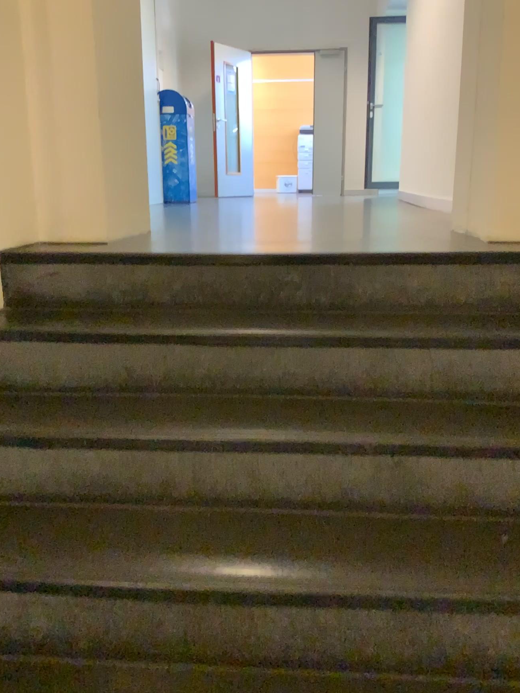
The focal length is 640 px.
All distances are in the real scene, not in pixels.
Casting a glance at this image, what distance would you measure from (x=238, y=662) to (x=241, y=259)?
106cm

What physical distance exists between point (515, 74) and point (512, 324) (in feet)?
2.62

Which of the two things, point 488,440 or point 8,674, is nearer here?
point 8,674

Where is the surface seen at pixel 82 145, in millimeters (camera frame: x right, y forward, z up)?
(-571, 2043, 648)

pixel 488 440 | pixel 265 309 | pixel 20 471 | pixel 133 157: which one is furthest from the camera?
pixel 133 157

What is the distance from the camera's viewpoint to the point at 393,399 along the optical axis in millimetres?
1547

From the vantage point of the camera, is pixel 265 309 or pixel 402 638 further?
pixel 265 309

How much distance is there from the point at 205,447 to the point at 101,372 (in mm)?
412

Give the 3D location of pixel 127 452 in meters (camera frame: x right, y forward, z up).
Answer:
(-0.29, 1.42, -0.24)

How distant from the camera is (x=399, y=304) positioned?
179 centimetres

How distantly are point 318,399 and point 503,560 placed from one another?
1.78 ft

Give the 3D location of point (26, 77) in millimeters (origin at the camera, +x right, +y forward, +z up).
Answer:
(-746, 2016, 860)

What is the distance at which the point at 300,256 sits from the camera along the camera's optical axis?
1.81 metres

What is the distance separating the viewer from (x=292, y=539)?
1.27 meters

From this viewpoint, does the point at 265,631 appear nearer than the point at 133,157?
Yes

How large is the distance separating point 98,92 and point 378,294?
1148 mm

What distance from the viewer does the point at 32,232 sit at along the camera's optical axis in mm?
2073

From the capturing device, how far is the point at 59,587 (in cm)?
120

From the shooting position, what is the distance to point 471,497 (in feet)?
4.46

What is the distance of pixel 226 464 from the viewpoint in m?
1.40

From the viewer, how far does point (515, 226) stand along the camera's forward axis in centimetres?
196

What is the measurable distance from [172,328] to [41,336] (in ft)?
1.13

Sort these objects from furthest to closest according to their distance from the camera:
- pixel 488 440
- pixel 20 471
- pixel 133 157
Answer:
pixel 133 157 → pixel 20 471 → pixel 488 440
